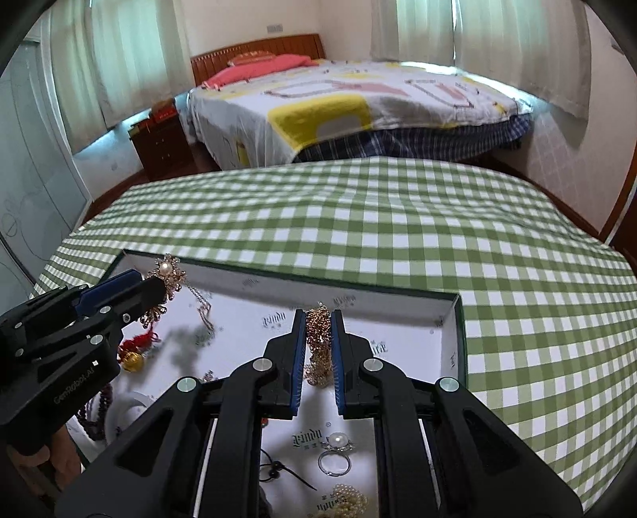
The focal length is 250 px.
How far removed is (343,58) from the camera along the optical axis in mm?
1840

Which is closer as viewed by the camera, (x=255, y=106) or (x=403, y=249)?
(x=403, y=249)

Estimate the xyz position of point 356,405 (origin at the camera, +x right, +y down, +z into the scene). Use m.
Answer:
(0.011, 0.043, 0.062)

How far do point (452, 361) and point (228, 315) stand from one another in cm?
16.9

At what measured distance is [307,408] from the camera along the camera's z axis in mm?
135

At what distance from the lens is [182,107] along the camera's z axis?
1.664 meters

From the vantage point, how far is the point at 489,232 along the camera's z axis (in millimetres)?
210

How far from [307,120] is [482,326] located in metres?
0.433

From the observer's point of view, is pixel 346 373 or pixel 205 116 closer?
pixel 346 373

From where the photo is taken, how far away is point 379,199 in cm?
28.3

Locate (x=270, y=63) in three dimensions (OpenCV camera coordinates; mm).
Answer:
(-398, -1591, 1523)

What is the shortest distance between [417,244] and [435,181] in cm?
16.7

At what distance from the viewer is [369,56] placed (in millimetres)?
1583

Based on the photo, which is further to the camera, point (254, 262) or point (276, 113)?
point (276, 113)

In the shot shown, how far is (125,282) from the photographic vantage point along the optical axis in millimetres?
136

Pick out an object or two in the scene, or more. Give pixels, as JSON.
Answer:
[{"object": "chain", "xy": [317, 346]}]

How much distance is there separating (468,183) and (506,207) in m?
0.070

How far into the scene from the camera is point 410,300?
0.499 feet
